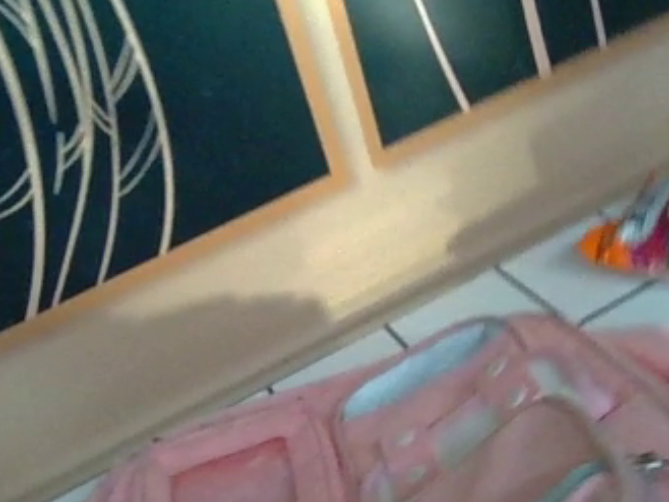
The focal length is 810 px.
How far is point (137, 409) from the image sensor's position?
59.3 cm

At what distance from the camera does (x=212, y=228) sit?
0.566m

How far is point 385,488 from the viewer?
1.469 ft

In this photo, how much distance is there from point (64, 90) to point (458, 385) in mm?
298

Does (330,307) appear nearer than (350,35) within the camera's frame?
No

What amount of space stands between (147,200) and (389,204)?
18.1 centimetres

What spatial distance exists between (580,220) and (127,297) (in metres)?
0.363

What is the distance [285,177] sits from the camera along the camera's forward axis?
1.884 feet

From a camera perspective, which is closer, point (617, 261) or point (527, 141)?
point (617, 261)

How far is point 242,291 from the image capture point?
1.946 ft

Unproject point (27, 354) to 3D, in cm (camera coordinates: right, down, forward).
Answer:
(-20.8, 7.1, 54.5)

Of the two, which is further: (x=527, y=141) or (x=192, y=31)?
(x=527, y=141)

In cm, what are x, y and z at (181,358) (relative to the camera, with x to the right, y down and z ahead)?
(-11.3, 8.0, 59.3)

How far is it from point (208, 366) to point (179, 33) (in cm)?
23.8

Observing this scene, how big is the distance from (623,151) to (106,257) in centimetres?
43.3

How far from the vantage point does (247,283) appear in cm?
59.3

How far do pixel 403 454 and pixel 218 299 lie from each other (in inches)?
7.60

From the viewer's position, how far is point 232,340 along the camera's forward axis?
1.982ft

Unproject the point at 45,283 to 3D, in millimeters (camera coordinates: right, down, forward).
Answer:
(-189, 22, 533)

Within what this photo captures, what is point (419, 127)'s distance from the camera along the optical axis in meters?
0.603

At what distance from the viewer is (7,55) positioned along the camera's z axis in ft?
1.560
